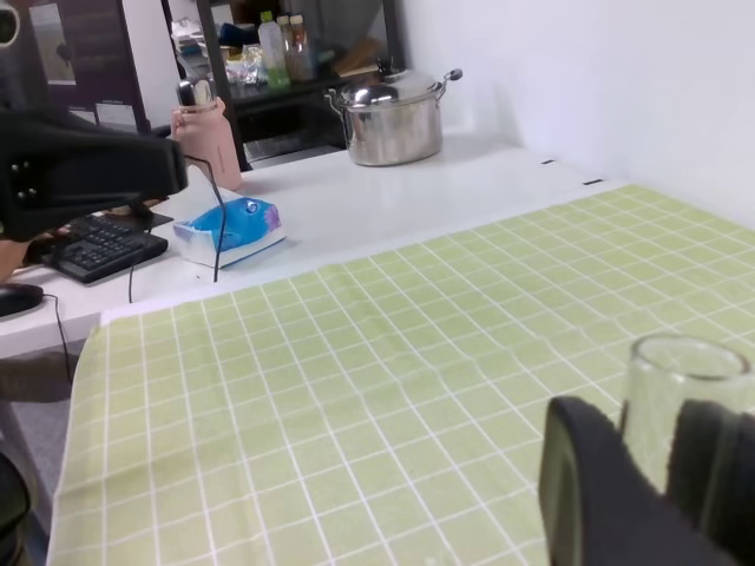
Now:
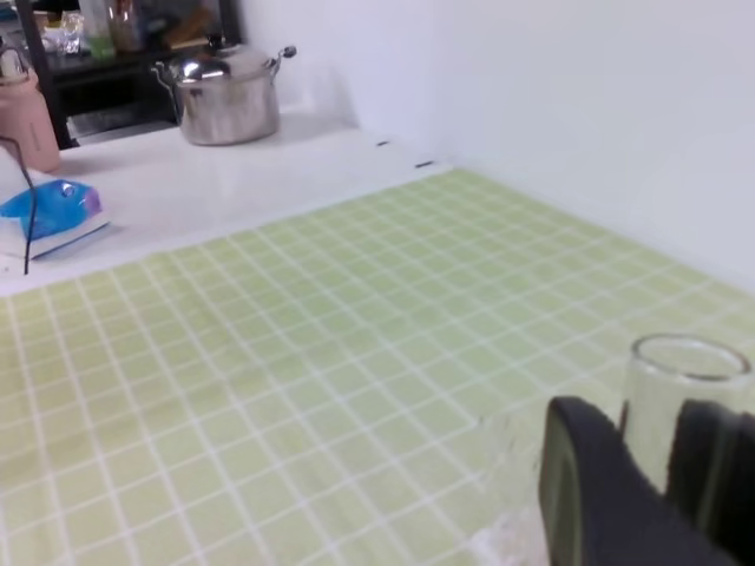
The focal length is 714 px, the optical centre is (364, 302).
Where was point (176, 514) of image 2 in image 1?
[360, 503]
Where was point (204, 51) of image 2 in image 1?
[373, 77]
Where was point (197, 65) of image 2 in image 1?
[367, 90]
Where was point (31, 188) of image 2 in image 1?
[221, 204]
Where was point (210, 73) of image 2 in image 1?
[379, 98]
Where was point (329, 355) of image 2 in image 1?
[502, 365]
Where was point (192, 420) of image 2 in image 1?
[371, 418]
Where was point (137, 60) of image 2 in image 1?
[310, 89]
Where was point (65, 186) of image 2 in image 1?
[249, 203]
